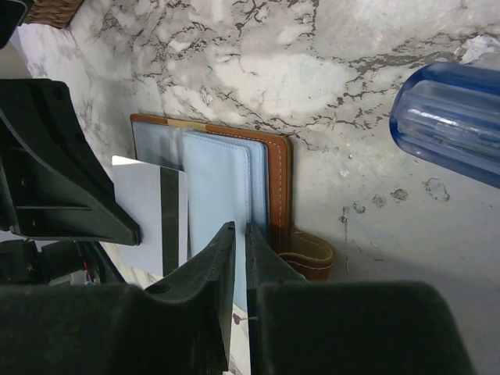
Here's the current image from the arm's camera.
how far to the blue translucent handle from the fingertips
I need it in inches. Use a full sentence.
Measured from the fingertips, the blue translucent handle is 4.0 inches away.

